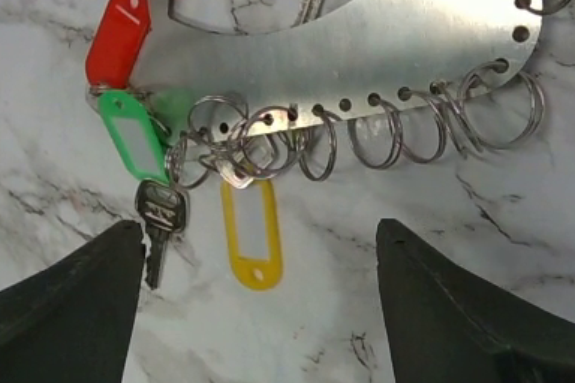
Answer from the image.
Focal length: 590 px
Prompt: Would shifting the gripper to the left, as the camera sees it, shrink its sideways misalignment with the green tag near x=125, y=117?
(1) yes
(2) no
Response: (1)

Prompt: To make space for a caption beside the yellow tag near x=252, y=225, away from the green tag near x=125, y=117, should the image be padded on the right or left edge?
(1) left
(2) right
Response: (2)

